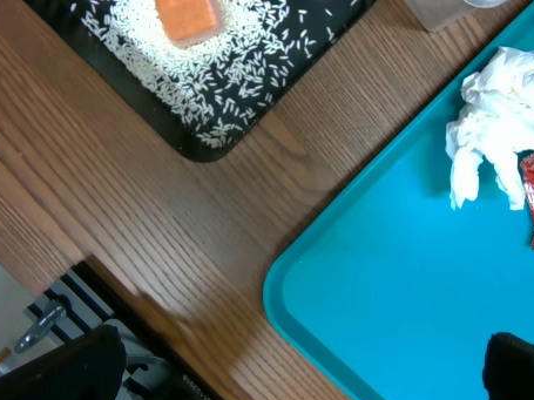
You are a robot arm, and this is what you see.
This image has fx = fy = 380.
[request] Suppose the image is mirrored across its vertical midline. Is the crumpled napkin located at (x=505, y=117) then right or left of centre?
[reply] Left.
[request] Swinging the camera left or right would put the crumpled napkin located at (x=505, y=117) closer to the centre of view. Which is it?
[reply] Right.
